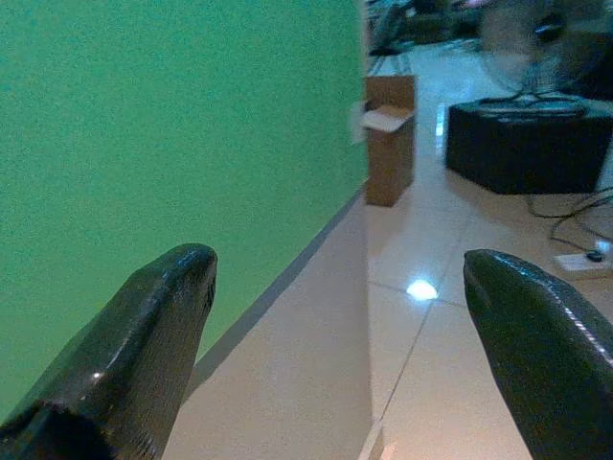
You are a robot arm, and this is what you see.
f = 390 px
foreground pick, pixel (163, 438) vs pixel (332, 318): pixel (163, 438)
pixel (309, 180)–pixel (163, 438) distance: 28.6 cm
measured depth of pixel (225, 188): 25.2 cm
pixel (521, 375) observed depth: 7.6 cm
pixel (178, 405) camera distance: 8.4 cm
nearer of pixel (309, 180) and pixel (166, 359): pixel (166, 359)
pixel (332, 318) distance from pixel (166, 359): 41.3 cm
